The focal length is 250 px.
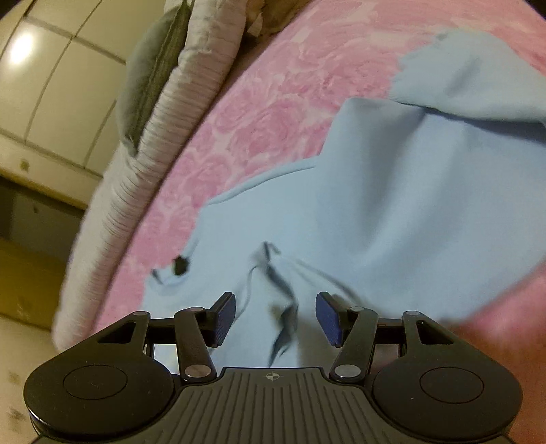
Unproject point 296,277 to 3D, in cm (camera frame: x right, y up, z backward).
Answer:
(1.6, -2.9, -21.5)

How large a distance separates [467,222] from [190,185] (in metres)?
0.407

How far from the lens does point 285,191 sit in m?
0.279

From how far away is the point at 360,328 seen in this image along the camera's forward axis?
0.083 meters

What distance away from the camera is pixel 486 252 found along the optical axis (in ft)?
0.448

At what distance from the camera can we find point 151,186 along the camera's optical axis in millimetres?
505

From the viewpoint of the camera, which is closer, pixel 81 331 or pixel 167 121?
pixel 167 121

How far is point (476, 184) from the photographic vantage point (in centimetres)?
15.0

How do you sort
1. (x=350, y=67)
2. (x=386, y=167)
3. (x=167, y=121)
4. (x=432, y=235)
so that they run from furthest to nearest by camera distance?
(x=167, y=121) > (x=350, y=67) > (x=386, y=167) > (x=432, y=235)

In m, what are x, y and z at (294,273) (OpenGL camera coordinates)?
(0.014, -0.026, -0.218)

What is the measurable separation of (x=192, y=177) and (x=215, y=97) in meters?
0.196

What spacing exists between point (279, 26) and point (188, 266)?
51.5 centimetres

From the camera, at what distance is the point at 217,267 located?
12.57 inches

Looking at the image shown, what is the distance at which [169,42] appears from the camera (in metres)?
0.386

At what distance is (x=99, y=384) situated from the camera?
0.149 ft

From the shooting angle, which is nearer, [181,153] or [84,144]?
[181,153]

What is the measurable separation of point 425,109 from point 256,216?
0.706 ft

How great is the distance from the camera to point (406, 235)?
0.568 ft

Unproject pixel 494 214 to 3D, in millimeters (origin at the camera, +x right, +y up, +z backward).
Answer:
(157, 21, -137)

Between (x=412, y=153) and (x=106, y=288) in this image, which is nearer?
(x=412, y=153)

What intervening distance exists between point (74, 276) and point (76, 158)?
1.255 m

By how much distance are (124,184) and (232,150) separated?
0.291m

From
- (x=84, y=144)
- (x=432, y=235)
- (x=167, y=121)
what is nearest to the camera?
(x=432, y=235)
